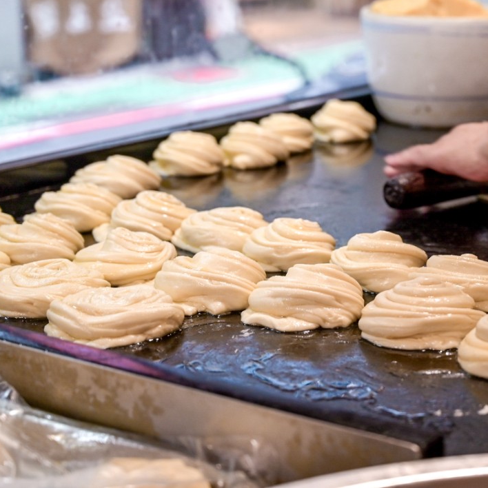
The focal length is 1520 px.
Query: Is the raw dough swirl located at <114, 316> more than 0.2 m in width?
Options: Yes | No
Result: No
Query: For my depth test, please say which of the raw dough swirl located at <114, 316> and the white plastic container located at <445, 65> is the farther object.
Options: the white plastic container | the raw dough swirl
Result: the white plastic container
